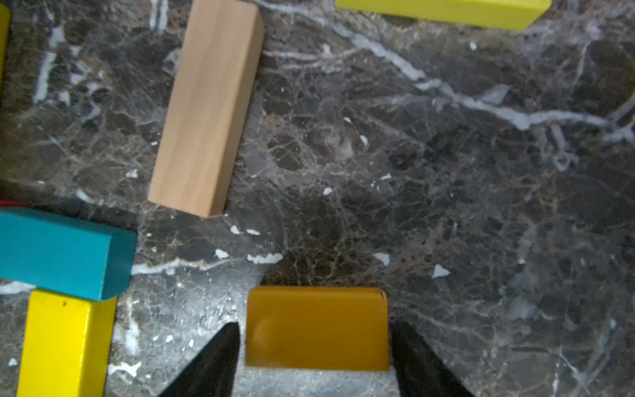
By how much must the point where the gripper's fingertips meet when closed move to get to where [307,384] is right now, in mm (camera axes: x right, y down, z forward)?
(-4, 34, 17)

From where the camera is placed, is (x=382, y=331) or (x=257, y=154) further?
(x=257, y=154)

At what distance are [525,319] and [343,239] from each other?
0.309 feet

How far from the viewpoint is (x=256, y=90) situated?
112 mm

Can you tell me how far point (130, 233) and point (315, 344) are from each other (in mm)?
102

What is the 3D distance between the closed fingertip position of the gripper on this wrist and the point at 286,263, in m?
0.032

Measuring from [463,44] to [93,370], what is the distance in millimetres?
231

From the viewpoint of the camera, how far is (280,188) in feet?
0.367

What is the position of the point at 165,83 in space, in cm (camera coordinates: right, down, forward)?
(-7.6, -5.8, 11.4)

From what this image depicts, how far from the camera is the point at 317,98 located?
0.363ft

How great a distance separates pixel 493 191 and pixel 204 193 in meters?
0.135

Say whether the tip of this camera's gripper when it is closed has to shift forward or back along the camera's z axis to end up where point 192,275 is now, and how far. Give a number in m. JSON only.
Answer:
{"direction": "forward", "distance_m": 0.019}

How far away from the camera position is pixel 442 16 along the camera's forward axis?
0.340ft

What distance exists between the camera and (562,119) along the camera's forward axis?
0.106m

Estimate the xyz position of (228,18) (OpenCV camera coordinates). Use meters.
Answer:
(-0.038, -0.076, 0.098)

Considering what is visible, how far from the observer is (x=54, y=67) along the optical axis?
0.380ft

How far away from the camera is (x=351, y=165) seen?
0.110 m

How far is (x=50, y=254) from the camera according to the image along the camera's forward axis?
0.101 meters

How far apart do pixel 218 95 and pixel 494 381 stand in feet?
0.593

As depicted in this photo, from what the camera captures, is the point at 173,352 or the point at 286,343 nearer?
the point at 286,343

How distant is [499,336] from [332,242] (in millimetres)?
91

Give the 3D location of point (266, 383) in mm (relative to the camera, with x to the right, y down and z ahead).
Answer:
(-24, 85, 113)

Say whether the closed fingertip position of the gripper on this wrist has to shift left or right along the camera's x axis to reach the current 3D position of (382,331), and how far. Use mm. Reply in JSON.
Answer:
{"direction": "right", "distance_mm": 28}

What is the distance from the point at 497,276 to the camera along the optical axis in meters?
0.107
